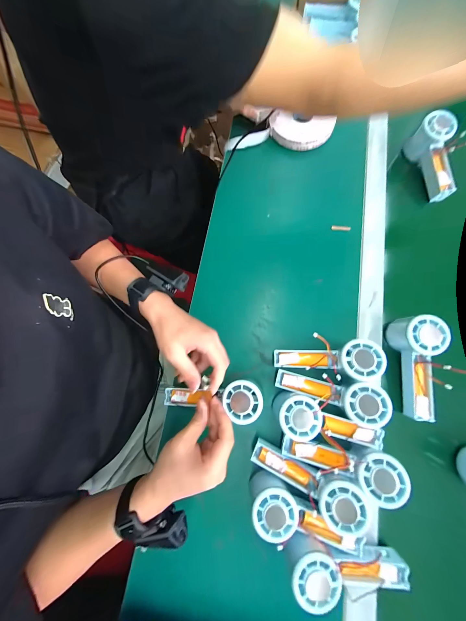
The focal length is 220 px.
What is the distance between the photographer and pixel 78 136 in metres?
0.39

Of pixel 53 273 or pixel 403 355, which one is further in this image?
pixel 403 355

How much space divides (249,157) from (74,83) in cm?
31.8

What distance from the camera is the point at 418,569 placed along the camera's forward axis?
0.80m

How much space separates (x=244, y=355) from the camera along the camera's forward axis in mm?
382

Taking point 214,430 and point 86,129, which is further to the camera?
point 86,129

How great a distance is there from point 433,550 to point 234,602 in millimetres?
1074

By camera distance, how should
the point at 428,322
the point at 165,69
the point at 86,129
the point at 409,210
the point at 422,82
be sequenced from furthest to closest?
the point at 409,210
the point at 86,129
the point at 428,322
the point at 165,69
the point at 422,82

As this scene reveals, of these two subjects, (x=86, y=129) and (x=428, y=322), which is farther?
(x=86, y=129)

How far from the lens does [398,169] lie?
0.48m

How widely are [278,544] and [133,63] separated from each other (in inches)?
24.36

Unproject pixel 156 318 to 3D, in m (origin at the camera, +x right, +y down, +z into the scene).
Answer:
(-0.106, 0.011, 0.303)

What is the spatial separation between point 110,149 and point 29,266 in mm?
347

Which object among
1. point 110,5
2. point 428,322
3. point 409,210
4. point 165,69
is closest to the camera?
point 110,5

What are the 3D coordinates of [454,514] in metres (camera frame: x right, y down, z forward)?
(0.939, 0.864, 0.921)

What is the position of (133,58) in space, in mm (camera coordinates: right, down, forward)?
(-121, -306, 264)

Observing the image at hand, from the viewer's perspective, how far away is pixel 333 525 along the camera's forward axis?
263 mm

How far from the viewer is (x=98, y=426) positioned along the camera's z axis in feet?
0.98

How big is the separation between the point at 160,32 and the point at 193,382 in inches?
15.56

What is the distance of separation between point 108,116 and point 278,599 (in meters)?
0.78

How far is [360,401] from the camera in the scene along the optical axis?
11.53 inches

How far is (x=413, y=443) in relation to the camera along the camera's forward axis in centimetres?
119.5

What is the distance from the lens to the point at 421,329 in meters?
0.32
